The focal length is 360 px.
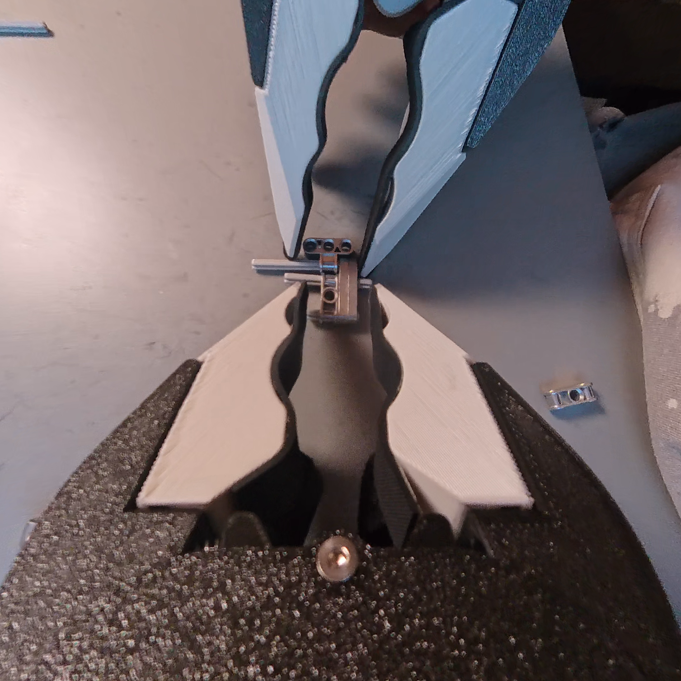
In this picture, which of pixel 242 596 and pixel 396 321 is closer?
pixel 242 596

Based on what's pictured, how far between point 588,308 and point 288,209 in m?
0.154

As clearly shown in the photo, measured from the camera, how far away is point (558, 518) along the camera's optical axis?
62mm

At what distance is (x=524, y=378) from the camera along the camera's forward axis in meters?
0.168

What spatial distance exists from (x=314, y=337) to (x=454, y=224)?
9.3 centimetres

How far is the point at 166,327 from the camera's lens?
156mm

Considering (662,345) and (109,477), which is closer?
(109,477)

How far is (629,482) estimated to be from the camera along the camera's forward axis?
162mm

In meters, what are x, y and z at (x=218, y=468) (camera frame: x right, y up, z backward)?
(-0.023, -0.024, -0.070)

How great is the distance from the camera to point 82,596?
53 millimetres

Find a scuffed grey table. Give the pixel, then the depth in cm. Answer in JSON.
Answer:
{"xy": [75, 222], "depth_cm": 16.1}

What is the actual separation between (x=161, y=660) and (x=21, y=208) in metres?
0.192

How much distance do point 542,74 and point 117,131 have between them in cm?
24.0

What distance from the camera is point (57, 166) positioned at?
0.545ft

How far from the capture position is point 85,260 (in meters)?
0.158

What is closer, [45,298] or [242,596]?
[242,596]

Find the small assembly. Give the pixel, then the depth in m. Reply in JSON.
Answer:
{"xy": [332, 278], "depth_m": 0.165}

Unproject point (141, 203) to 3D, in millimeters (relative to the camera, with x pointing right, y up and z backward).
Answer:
(-92, 64, -167)

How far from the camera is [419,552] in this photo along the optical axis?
5.4 cm
